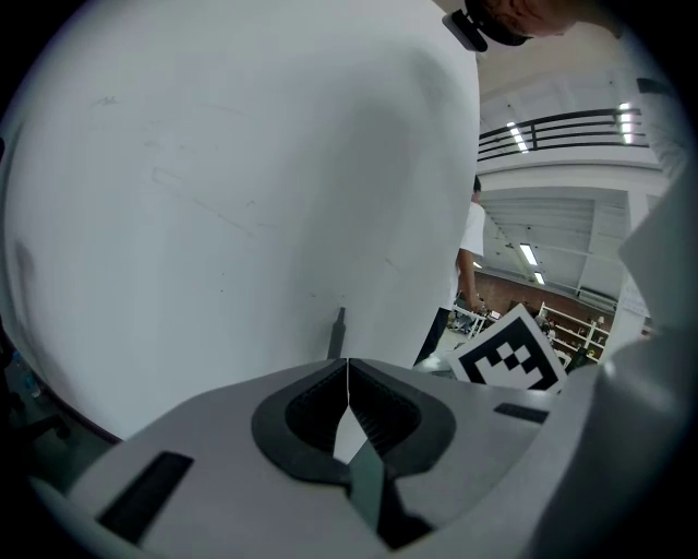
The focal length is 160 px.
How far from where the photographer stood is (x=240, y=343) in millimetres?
218

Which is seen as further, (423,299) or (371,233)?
(423,299)

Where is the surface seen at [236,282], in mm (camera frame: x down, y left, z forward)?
(4, 153, 200)

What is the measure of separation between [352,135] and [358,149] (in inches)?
0.90

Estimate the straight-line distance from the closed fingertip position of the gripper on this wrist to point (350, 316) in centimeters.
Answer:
16.2

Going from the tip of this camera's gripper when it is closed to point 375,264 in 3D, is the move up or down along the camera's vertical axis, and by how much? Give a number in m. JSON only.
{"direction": "up", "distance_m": 0.077}

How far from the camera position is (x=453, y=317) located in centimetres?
468.6

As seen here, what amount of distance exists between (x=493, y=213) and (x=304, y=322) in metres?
3.775

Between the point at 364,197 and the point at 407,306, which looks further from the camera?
the point at 407,306

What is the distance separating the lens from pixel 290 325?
0.788 feet

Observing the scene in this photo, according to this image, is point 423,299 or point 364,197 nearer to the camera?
point 364,197

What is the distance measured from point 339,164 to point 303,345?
284 millimetres

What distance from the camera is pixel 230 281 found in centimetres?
19.7

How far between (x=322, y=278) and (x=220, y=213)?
16.6 centimetres

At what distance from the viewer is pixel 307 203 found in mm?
209

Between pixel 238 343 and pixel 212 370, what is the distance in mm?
77

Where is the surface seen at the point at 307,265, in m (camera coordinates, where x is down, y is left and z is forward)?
(-0.019, 0.058, 0.229)

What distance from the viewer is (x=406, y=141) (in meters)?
0.231

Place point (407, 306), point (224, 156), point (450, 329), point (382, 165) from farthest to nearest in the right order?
point (450, 329), point (407, 306), point (382, 165), point (224, 156)

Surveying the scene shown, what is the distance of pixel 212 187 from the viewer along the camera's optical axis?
161mm

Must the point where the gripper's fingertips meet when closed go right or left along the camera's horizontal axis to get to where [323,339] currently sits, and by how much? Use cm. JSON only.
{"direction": "left", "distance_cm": 4.9}

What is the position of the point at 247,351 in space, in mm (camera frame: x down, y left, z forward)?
(114, 159, 224)

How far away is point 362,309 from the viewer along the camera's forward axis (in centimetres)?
27.6

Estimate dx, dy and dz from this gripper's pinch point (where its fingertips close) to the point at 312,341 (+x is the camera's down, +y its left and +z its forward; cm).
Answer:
(4.9, 6.7, 14.9)

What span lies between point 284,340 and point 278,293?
0.078 meters

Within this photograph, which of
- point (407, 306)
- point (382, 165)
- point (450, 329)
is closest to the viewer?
point (382, 165)

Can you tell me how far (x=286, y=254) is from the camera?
0.216m
